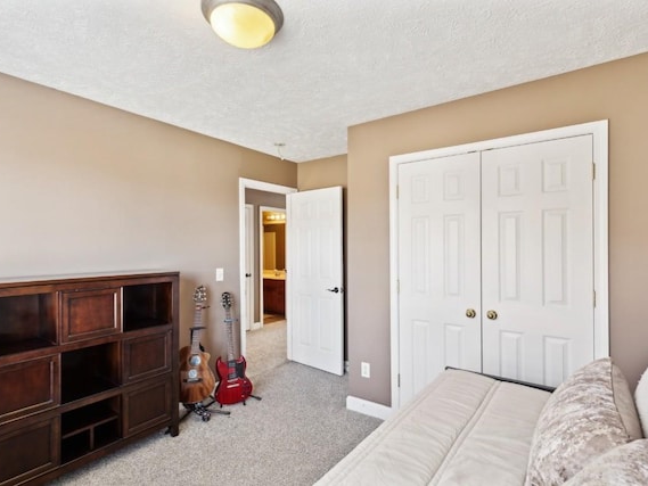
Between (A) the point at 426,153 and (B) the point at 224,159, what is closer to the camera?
(A) the point at 426,153

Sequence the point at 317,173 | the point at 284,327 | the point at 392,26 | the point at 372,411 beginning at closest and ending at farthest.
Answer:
the point at 392,26
the point at 372,411
the point at 317,173
the point at 284,327

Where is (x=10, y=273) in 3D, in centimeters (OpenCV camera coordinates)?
(-191, 19, 214)

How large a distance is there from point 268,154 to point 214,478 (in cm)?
302

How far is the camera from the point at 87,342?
2.11 metres

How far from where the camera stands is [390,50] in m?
1.82

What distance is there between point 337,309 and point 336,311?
3 cm

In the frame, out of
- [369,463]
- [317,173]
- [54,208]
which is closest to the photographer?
[369,463]

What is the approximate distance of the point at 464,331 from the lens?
95.1 inches

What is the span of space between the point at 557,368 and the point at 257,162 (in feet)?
10.5

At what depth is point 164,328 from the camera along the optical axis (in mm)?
2473

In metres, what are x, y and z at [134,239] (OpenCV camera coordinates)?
(-1.49, -0.03, 2.75)

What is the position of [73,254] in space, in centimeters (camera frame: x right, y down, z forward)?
(-173, 8, 241)

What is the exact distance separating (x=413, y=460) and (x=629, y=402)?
74 cm

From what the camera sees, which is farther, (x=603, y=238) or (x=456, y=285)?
(x=456, y=285)

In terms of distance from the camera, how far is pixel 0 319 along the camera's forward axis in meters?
2.05

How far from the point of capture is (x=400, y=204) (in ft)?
8.79

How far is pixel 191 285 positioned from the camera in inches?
124

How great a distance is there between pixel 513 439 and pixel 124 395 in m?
2.26

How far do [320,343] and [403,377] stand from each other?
1.41m

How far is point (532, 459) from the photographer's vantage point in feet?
3.33

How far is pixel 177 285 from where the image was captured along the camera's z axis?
2546 mm

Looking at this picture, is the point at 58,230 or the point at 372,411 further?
the point at 372,411
